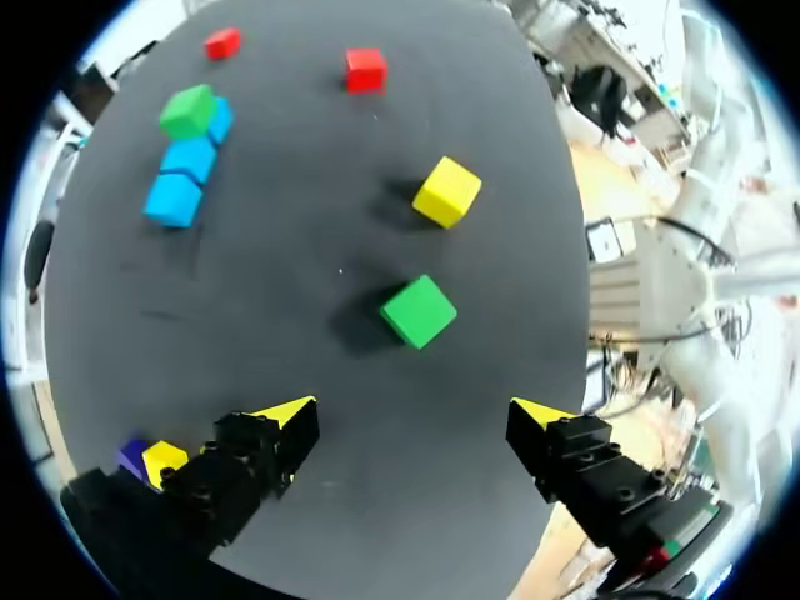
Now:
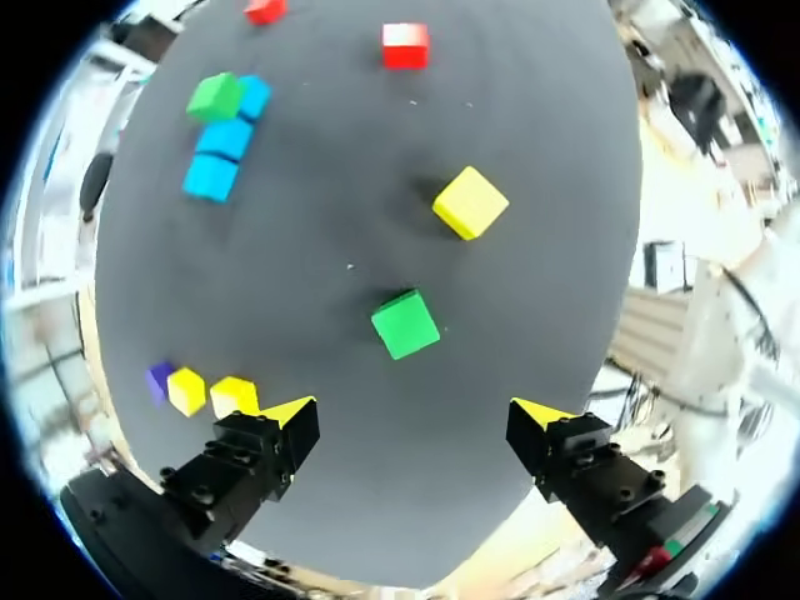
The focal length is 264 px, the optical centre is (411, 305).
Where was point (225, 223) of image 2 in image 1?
[192, 250]
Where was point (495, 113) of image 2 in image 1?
[446, 121]
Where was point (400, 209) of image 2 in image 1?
[382, 209]
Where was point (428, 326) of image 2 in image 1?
[443, 305]
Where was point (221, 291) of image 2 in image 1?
[193, 329]
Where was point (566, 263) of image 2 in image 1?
[535, 236]
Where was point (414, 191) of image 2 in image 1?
[392, 193]
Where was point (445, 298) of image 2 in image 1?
[442, 286]
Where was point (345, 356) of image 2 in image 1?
[352, 373]
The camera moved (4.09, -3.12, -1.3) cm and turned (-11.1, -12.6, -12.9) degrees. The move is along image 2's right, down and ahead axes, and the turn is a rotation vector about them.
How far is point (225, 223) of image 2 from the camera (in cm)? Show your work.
In image 1: (192, 250)
Lens distortion: too large to triangulate
Depth by eye ≈ 16.5 cm
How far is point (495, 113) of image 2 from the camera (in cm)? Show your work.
In image 1: (446, 121)
Lens distortion: too large to triangulate
Depth by eye ≈ 15.0 cm
